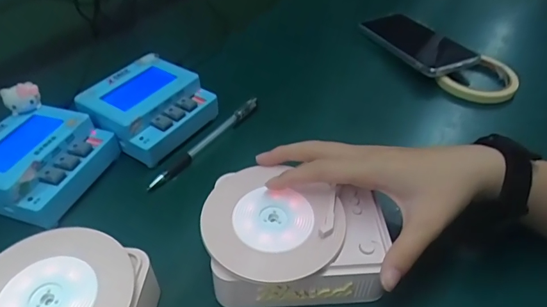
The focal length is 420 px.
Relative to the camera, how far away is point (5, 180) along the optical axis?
1.081 feet

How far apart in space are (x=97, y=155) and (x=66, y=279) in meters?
0.146

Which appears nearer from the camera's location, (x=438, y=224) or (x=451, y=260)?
(x=438, y=224)

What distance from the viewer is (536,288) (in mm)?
324

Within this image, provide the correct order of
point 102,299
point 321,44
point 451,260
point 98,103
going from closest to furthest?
1. point 102,299
2. point 451,260
3. point 98,103
4. point 321,44

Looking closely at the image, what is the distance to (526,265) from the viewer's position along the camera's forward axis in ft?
1.093

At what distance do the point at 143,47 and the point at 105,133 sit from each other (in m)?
0.304

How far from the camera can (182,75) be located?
1.425 ft

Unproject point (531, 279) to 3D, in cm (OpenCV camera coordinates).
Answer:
(20.2, 9.9, 32.8)

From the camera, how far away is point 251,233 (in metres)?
0.290

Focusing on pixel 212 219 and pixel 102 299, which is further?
pixel 212 219

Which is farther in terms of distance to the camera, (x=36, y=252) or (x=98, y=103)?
(x=98, y=103)

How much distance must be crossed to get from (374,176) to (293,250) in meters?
0.076

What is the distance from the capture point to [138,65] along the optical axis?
446 mm

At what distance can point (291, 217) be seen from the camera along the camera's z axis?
0.301 meters

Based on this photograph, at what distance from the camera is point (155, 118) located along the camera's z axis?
398 mm

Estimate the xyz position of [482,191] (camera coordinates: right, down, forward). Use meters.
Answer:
(0.146, 0.027, 0.293)

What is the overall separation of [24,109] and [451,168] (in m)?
0.373

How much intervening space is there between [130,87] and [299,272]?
0.266 m

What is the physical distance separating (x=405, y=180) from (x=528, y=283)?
138 mm

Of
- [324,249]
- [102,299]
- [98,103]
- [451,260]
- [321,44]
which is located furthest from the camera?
[321,44]

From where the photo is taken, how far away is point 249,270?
0.882ft

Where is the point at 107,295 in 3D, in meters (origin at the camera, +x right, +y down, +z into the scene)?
(-0.102, 0.088, 0.258)
